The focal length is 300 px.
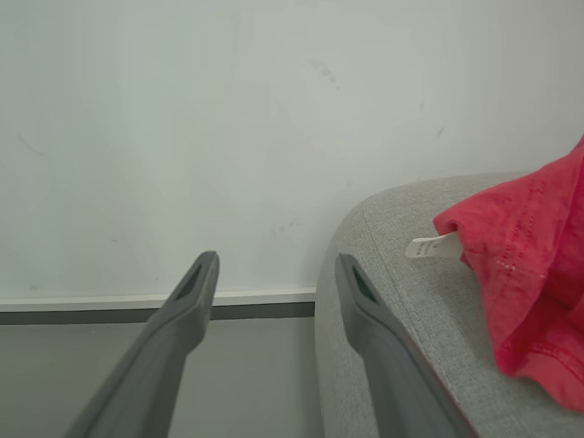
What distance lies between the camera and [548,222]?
11.9 centimetres

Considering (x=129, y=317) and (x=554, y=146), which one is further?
(x=129, y=317)

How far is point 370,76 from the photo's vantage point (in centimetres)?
38.6

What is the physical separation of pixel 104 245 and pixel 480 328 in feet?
1.786

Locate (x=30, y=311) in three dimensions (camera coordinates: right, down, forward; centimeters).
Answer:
(-53.7, 18.7, 55.0)

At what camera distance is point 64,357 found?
48.7 cm

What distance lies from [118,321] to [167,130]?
0.406m

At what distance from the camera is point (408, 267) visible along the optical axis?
194 millimetres

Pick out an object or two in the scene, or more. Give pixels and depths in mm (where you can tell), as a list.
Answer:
- red garment (579,273)
- pale wall (196,121): 402 mm
- white skirting board (74,301): 538 mm

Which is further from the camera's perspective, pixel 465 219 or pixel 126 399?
pixel 465 219

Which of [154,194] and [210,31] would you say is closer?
[210,31]

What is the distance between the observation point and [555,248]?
11.4 cm

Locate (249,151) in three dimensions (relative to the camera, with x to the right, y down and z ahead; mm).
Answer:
(-63, -96, 424)

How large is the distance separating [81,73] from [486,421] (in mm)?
502

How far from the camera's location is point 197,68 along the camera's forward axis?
37.1 cm

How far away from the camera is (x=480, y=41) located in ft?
1.218

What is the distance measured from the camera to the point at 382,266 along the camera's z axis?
210 millimetres

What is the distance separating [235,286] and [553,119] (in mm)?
557
